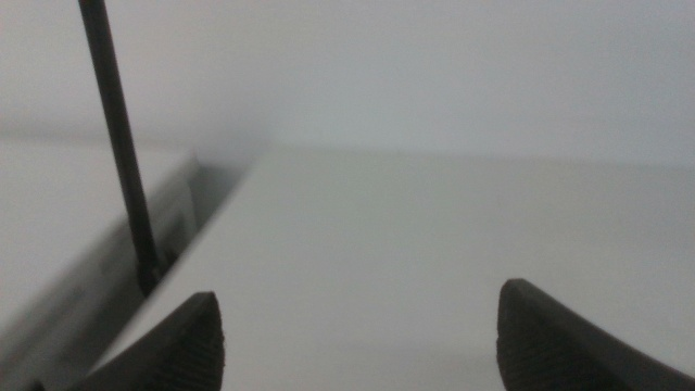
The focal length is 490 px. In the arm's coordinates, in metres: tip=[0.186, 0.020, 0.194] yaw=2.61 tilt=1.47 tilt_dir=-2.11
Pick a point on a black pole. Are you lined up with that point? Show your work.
Black pole: at (134, 188)
Spot straight below the gripper: below the picture
Error right in the picture ≈ -0.205 m
Error up in the picture ≈ 0.337 m
Picture right, in the arm's axes = (cos(yaw), sin(yaw)) = (cos(2.61), sin(2.61)) = (-0.862, 0.507)
Picture up, in the arm's axes = (-sin(yaw), cos(yaw)) = (-0.507, -0.862)
Move = error right · picture right + error up · picture up = -0.205 · (-0.862, 0.507) + 0.337 · (-0.507, -0.862) = (0.006, -0.394) m
Goal = tip + move = (0.186, 0.020) + (0.006, -0.394) = (0.192, -0.374) m
Length of the move = √(0.006² + (-0.394)²) = 0.394 m
Lined up (within 0.02 m)? 0.394 ≥ 0.02, so no
